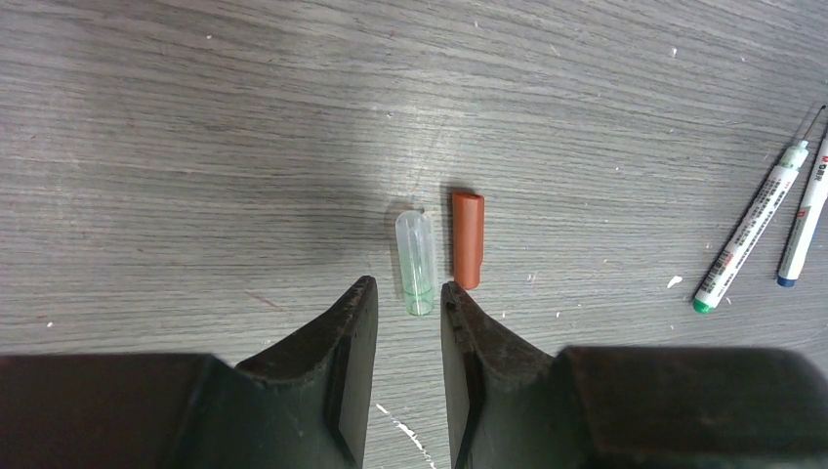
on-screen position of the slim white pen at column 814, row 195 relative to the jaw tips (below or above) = above
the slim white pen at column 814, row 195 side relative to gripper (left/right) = right
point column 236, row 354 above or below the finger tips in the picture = below
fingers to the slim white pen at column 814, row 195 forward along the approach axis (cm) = 10.0
